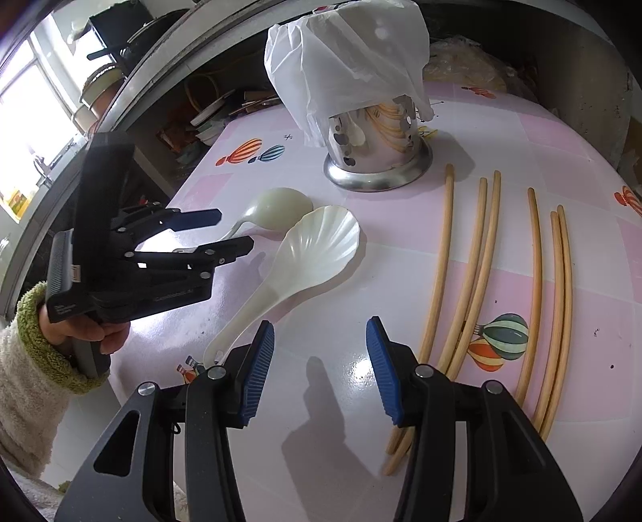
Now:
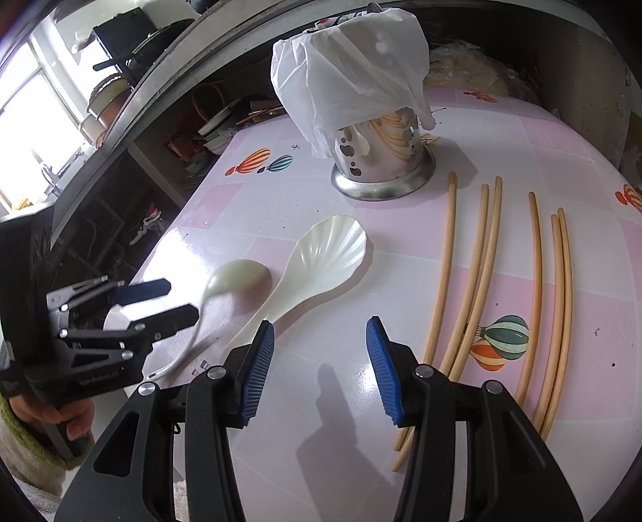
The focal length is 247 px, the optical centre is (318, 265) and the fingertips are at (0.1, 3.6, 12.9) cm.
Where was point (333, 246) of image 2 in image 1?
[325, 237]
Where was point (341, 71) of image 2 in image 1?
[338, 55]
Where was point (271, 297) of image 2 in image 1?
[259, 290]
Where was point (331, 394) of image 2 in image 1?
[320, 390]
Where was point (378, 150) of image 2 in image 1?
[373, 140]
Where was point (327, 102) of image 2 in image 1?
[322, 87]
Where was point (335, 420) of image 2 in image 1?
[323, 417]
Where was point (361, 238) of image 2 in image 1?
[354, 230]
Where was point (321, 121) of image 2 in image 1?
[315, 106]
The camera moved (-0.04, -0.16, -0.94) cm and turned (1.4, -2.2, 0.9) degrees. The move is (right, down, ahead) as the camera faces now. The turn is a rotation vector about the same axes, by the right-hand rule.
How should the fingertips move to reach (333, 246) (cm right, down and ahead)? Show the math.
In image 1: (325, 237)
Lens distortion: small
With the camera's turn undone = (325, 237) rotated by (-1.4, 2.2, -0.9) degrees = (334, 243)
Shift in y = 243 - 246 = -3 px, too small to triangulate
Depth by eye ~ 20.9 cm
Right of the camera = (x - centre x) * depth / focal length = (333 - 318) * 20.9 / 247 = 1.3 cm
Down from the camera = (y - centre y) * depth / focal length = (246 - 265) * 20.9 / 247 = -1.6 cm
From the fingertips = (right, down, depth) - fingertips = (1.3, -1.6, 20.9) - (0.1, 3.6, 12.9) = (1.2, -5.2, 8.0) cm
If I closed now, would that point be between the fingertips? no
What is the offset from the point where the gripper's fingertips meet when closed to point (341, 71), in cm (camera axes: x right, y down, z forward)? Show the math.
In image 1: (338, 55)
Lens distortion: too large to triangulate
Depth by eye ~ 12.6 cm
Right of the camera ~ 1.6 cm
Down from the camera ~ -12.9 cm
From the fingertips = (right, down, depth) - fingertips = (1.6, -12.9, 12.6) - (0.1, 3.6, 12.9) = (1.5, -16.5, -0.3) cm
If I closed now, would that point be between the fingertips? no
